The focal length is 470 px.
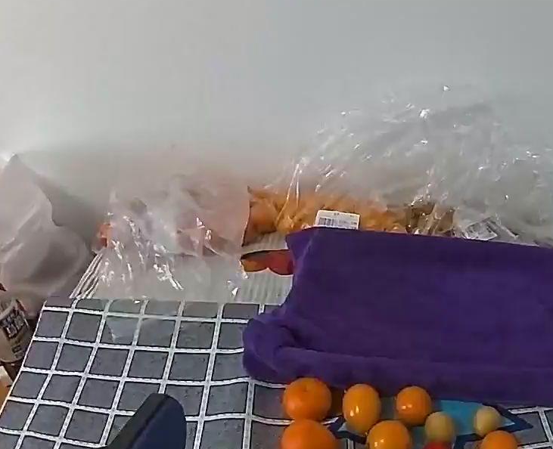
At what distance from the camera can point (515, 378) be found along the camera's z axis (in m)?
0.34

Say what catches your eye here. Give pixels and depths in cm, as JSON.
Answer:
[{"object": "purple towel", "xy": [447, 323], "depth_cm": 44.2}, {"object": "fruits", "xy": [386, 441], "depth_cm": 31.1}]

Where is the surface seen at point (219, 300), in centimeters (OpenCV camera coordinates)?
(-6.2, 7.9, 49.0)

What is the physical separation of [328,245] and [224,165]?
230 millimetres

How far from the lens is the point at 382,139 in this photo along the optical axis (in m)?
0.59

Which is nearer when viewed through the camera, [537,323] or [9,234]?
[537,323]

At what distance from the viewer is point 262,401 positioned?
37.8 centimetres

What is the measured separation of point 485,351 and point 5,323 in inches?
22.32

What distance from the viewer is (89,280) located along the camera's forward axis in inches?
22.07

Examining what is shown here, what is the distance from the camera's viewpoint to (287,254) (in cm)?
58.1

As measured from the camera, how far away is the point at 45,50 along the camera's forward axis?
0.62 m

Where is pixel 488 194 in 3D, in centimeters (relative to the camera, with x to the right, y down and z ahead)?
(27.6, -4.3, 56.8)

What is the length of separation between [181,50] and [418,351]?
49.2 centimetres

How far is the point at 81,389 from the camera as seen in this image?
0.40 metres

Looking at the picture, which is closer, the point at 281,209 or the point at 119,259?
the point at 119,259

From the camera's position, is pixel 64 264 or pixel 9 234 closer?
pixel 9 234

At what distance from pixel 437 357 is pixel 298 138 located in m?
0.37

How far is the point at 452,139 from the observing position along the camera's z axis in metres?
0.59
